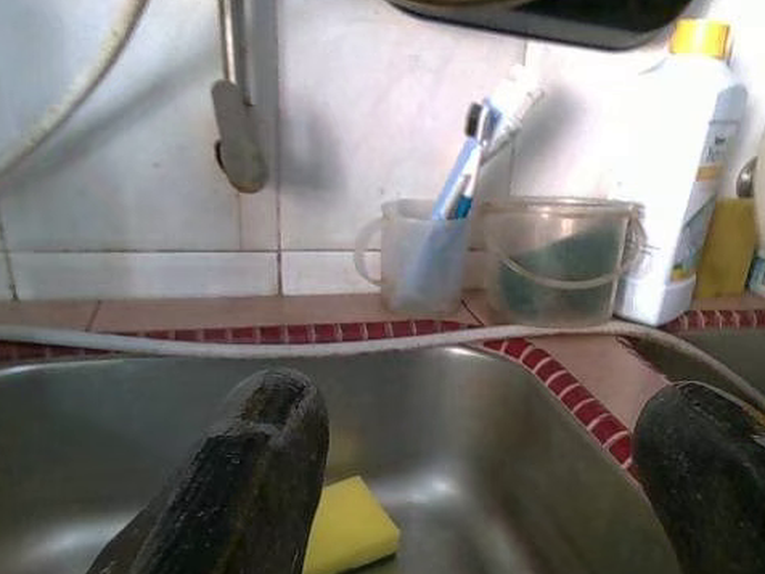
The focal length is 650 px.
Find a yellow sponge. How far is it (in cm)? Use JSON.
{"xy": [355, 534], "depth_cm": 47.3}
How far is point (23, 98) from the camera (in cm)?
42.0
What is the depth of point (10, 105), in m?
0.419
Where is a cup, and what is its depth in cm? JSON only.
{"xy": [423, 248], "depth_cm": 48.7}
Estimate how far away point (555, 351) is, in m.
0.478
